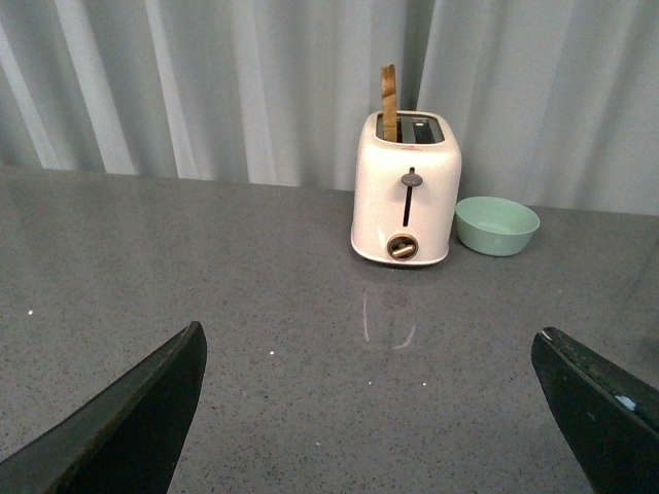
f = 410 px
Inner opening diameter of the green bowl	12 cm
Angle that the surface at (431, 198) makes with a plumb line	1°
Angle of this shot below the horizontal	31°
